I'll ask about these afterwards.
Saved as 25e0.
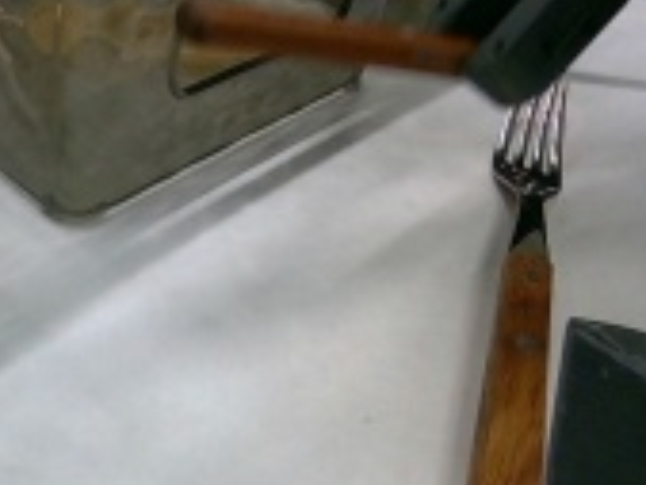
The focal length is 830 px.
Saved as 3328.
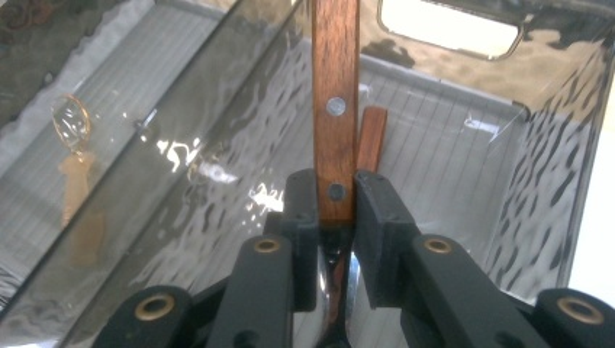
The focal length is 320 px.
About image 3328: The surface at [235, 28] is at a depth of 18.0 cm.
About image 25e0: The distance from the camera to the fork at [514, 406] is 20.6 cm.
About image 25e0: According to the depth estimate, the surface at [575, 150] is 33.0 cm from the camera.
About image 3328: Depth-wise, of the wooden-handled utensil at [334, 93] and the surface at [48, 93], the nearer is the wooden-handled utensil at [334, 93].
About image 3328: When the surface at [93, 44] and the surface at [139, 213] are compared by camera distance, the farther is the surface at [93, 44].
